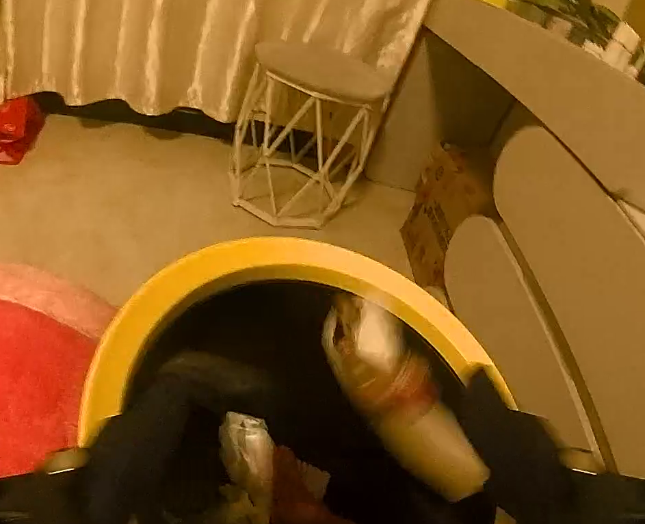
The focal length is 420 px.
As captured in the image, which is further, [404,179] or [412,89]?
[404,179]

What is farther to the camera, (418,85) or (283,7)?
(418,85)

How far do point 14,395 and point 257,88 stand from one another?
0.994 meters

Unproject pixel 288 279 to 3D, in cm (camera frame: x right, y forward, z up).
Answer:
(-2.2, 27.2, -1.1)

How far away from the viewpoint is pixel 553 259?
0.538 metres

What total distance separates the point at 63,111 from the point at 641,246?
159.3 centimetres

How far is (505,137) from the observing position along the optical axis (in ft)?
4.190

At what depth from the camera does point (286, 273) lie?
0.884 ft

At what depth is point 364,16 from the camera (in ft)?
3.431

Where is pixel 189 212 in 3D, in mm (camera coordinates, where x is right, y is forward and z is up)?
(-363, 1105, 136)

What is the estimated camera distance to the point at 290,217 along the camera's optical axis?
3.884ft

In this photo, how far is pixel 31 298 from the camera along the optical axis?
9.09 inches

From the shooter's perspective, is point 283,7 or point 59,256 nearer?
point 59,256

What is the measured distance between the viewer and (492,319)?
650 millimetres

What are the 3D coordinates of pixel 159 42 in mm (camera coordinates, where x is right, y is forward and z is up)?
(-463, 1024, 631)

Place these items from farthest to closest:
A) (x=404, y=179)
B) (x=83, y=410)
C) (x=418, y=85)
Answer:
(x=404, y=179) > (x=418, y=85) > (x=83, y=410)

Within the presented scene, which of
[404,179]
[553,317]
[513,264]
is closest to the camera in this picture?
[553,317]

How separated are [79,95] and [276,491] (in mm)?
1282

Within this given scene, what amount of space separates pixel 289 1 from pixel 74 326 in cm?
112.4

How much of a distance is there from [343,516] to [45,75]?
140.1cm

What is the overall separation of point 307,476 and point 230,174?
1.047m

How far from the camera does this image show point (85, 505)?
0.066m

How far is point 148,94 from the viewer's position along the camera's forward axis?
3.722ft
